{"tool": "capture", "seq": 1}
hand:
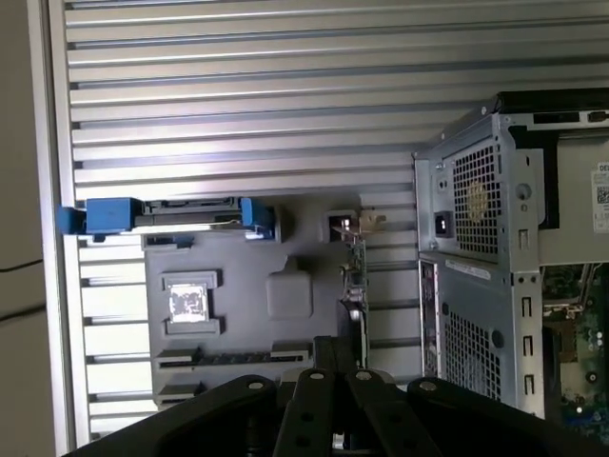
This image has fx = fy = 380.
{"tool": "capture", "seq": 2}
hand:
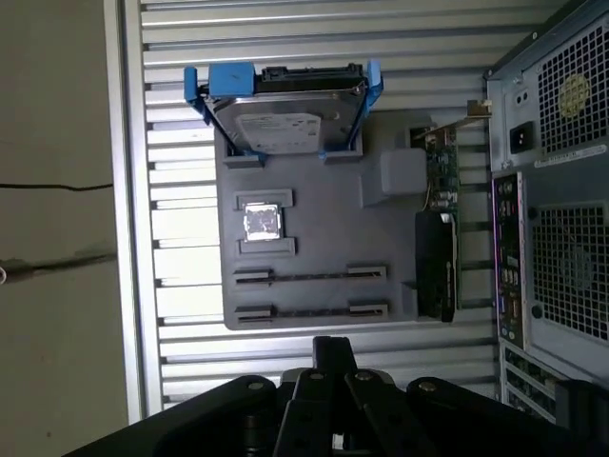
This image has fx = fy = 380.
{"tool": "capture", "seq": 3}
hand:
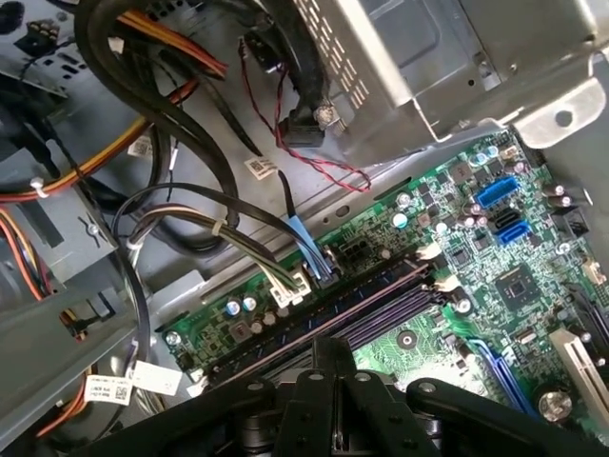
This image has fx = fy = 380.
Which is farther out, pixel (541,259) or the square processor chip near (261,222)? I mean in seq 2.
the square processor chip near (261,222)
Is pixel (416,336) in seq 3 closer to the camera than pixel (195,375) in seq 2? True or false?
true
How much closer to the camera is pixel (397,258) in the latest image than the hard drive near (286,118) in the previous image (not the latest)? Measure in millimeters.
47 mm
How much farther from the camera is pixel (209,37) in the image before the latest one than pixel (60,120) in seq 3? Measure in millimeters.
154 mm
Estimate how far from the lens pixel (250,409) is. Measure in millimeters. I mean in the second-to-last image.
101 mm
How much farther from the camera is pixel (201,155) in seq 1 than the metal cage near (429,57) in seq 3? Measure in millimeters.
158 mm
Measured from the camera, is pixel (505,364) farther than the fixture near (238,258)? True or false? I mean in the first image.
false
